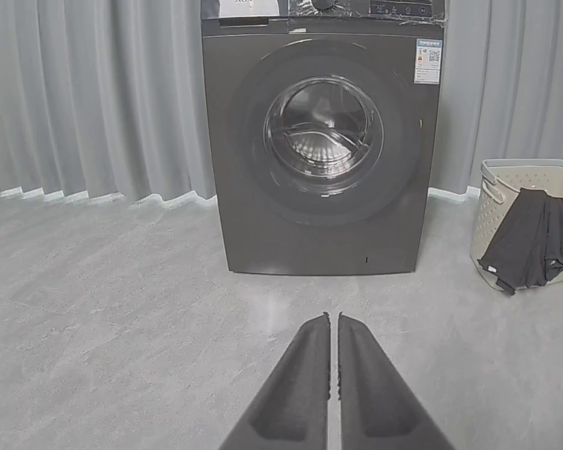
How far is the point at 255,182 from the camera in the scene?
822mm

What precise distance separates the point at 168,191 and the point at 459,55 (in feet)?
4.847

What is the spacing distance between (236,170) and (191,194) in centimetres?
77.4

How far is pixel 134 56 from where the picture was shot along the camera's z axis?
117.7 centimetres

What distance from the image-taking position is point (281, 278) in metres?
1.028

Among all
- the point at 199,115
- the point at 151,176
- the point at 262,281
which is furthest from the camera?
the point at 151,176

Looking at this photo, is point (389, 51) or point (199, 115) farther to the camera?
point (199, 115)

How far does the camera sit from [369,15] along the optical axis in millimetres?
581

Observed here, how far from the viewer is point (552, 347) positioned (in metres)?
0.642

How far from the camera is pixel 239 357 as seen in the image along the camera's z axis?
30.80 inches

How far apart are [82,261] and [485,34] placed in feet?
6.028

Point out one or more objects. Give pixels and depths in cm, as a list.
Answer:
- washing machine (321, 125): 75.9 cm

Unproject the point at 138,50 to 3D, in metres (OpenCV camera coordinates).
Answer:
(-0.628, -0.700, 1.143)

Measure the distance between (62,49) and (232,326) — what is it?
140.2cm

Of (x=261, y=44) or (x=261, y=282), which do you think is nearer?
(x=261, y=44)

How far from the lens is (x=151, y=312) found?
917mm

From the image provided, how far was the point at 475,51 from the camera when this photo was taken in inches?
40.06

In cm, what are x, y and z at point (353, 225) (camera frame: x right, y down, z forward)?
(20.4, 0.3, 88.7)
